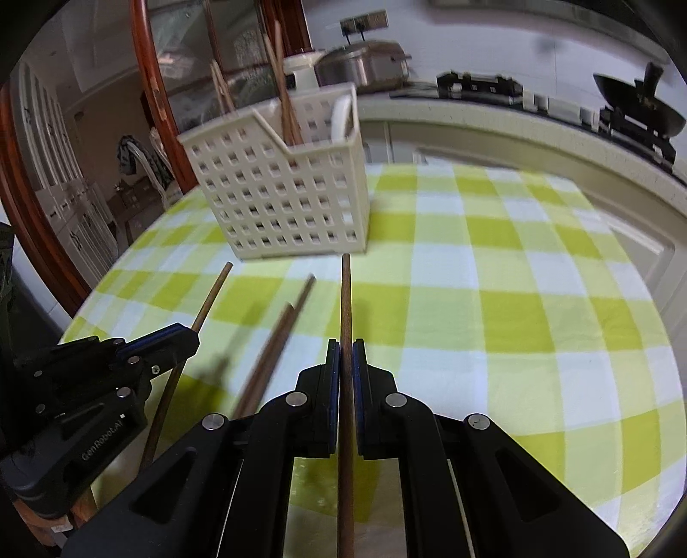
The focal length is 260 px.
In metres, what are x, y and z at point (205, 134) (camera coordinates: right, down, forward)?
(-0.114, -0.121, 0.170)

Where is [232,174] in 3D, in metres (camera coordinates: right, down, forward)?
(-0.096, -0.092, 0.197)

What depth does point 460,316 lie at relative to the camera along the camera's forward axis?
180mm

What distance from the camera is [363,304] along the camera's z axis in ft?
0.668

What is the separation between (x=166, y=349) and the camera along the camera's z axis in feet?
0.393

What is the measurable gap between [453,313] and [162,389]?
241 millimetres

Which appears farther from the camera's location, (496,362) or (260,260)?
(260,260)

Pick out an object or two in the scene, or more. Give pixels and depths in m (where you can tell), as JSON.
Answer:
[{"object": "wok", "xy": [636, 116]}, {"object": "basket", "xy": [284, 202], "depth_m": 0.216}, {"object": "rice cooker", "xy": [365, 65], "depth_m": 0.632}, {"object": "kitchen counter", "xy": [515, 125], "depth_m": 0.314}]

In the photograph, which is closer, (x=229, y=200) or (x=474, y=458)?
(x=474, y=458)

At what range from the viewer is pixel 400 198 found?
0.318 meters

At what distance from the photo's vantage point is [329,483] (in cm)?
11.4

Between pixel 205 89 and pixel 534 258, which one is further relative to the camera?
pixel 205 89

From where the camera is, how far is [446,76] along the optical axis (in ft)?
1.631

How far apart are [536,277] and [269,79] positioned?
1556mm

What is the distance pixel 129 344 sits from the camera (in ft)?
0.366

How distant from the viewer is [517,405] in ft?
0.406

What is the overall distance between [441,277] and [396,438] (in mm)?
165

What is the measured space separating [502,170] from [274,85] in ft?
4.519
